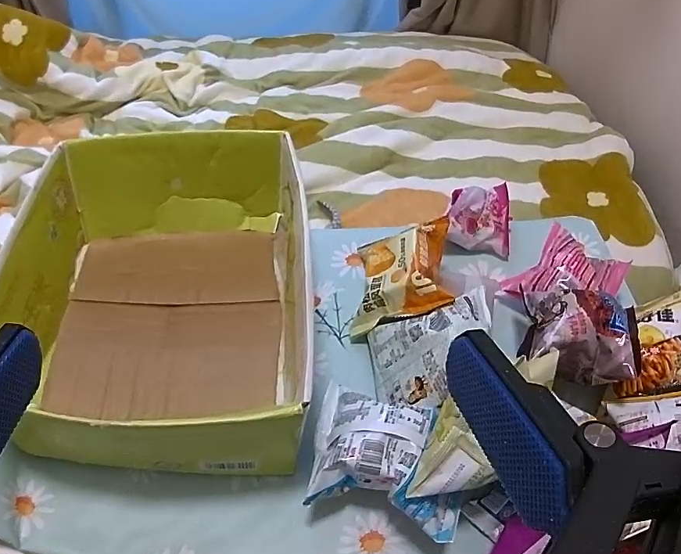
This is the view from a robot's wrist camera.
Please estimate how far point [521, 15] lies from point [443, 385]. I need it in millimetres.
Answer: approx 1516 mm
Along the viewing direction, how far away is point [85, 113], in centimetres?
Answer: It's about 99.9 cm away.
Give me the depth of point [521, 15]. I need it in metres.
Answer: Looks like 1.401 m.
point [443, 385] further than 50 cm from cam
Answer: No
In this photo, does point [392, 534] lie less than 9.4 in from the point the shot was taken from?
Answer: No
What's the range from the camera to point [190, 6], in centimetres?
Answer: Estimated at 138.6 cm.
